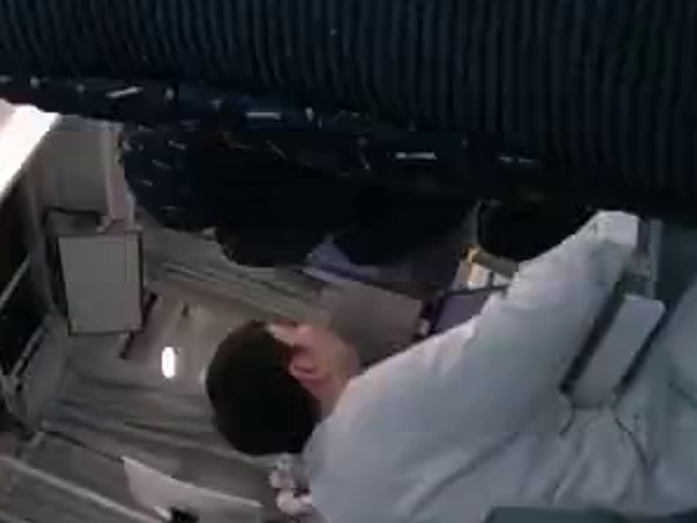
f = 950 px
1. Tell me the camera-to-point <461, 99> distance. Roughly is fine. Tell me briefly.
109 mm.
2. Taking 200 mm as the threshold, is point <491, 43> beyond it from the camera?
no
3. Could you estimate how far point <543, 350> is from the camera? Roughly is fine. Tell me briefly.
Point <543, 350> sits about 1029 mm away.
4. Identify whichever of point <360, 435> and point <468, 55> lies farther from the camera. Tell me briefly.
It's point <360, 435>.
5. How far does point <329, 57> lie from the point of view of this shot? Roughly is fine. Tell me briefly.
110 mm or so.
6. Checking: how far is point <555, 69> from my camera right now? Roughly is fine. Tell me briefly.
Point <555, 69> sits about 106 mm away.
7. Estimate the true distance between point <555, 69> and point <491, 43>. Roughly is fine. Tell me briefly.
Close to 7 mm.
